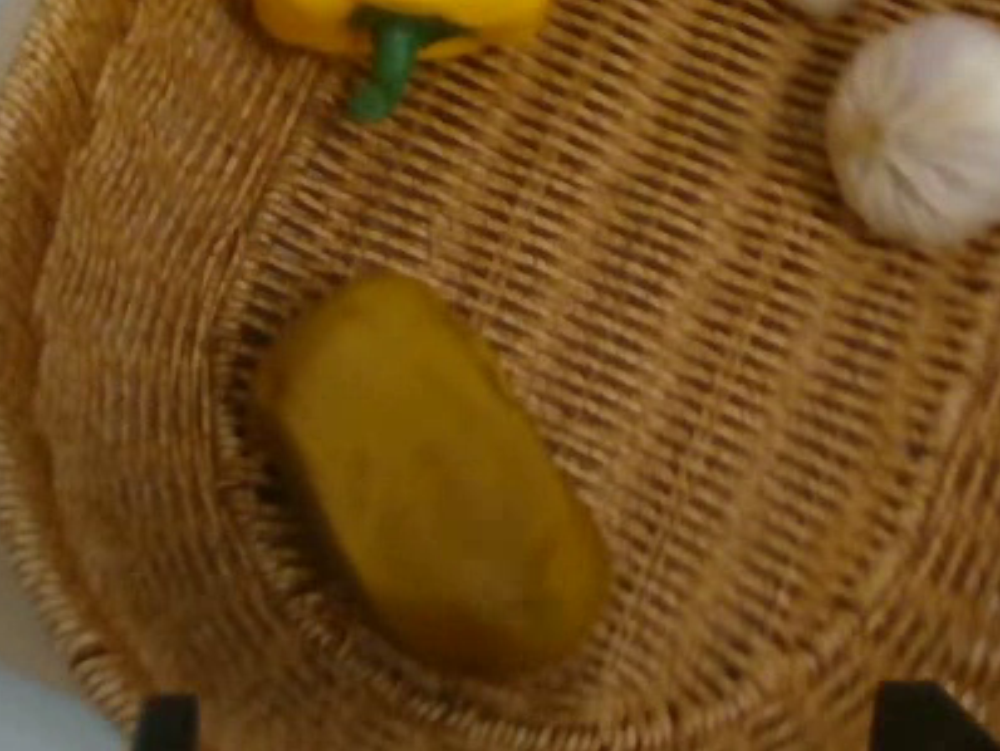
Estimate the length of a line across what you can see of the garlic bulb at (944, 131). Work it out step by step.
Physical span ≈ 5.0 cm
Endpoints: (905, 23), (981, 233)
Span in the image = sqrt((981 - 905)^2 + (233 - 23)^2) = 223 px
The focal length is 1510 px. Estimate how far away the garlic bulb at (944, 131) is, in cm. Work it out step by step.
Distance from the camera = focal length * physical span / span in the image = 1510 * 5.0 / 223 = 33.9 cm
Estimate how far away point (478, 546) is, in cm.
31.2
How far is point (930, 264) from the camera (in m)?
0.367
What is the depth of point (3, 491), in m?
0.293
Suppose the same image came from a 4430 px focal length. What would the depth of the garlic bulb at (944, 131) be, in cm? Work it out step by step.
Distance from the camera = focal length * physical span / span in the image = 4430 * 5.0 / 223 = 99.3 cm
